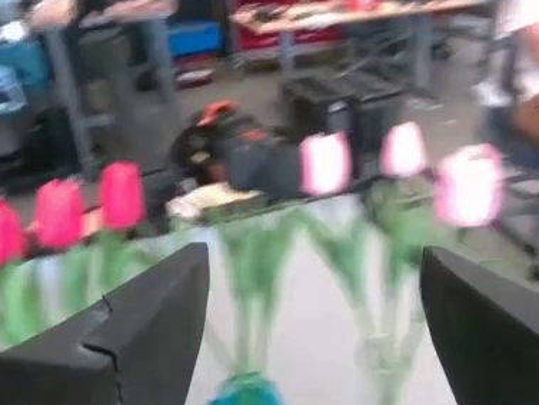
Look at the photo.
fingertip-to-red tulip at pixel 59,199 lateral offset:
left by 0.161 m
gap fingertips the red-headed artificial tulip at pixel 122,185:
0.285 m
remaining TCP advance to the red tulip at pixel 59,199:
0.199 m
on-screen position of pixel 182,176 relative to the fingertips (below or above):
above
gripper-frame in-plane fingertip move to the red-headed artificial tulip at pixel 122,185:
left by 0.131 m; down by 0.074 m
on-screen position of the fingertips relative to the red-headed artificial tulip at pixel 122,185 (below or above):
below
